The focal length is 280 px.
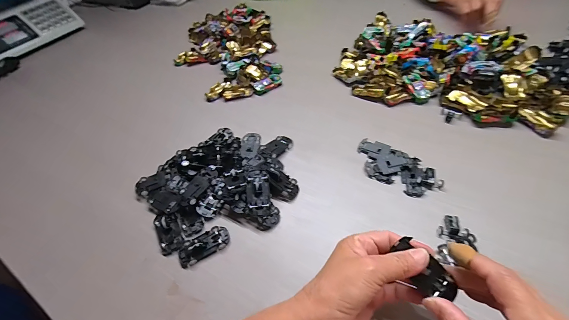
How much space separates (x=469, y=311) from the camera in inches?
10.83

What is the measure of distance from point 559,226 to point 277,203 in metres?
0.34

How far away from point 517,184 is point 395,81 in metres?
0.27

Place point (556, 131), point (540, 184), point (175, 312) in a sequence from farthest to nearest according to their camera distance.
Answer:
point (556, 131)
point (540, 184)
point (175, 312)

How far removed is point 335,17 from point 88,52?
83.8cm

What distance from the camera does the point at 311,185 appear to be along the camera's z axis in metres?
0.40

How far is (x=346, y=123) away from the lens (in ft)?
1.66

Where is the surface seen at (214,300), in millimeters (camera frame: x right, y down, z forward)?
(-79, 157, 309)

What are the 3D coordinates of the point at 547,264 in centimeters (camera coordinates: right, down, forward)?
(28.6, 11.3, 30.0)

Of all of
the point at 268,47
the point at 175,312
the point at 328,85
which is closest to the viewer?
the point at 175,312

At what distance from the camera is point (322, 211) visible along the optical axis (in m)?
0.38

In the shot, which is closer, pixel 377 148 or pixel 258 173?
pixel 258 173

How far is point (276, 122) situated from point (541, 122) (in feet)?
1.41

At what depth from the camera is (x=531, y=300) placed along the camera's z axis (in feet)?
0.60

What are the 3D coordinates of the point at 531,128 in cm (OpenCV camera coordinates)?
(37.8, -4.8, 42.1)

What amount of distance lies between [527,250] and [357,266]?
0.23m

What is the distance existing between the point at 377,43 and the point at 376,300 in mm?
501

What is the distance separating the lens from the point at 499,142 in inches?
16.57

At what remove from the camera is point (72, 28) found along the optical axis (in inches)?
35.45

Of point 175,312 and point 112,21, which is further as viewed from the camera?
point 112,21

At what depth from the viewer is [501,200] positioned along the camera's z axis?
35.2cm

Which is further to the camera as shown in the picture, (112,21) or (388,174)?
(112,21)

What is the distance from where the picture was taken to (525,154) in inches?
15.79
